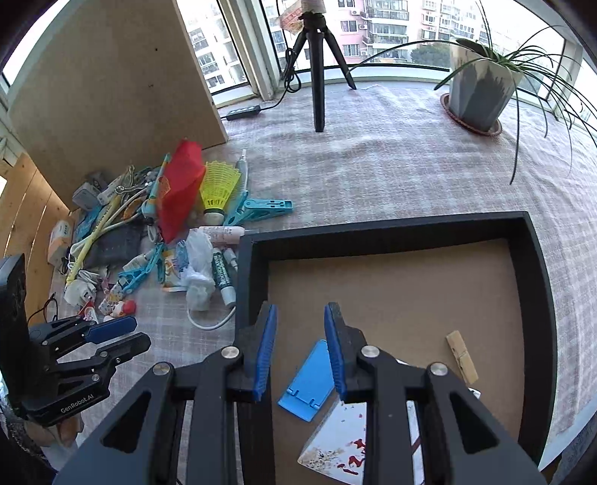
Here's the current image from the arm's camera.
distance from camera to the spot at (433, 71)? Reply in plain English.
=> About 347 mm.
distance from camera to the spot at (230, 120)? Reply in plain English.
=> About 388 mm.
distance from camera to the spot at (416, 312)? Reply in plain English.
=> About 200 mm.
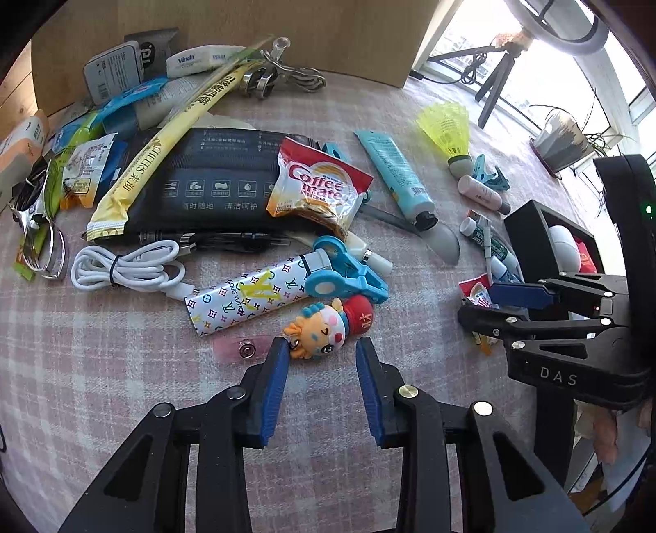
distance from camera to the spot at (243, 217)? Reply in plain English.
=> About 128 mm.
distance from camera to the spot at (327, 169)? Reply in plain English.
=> About 148 mm.
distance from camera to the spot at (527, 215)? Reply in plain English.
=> About 187 mm.
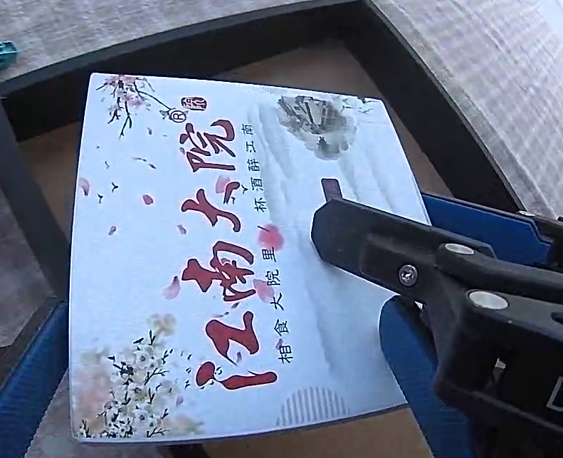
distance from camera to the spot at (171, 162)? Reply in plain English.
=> About 129 mm.
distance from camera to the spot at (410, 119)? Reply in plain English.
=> About 364 mm.
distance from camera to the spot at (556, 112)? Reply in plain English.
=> About 604 mm.
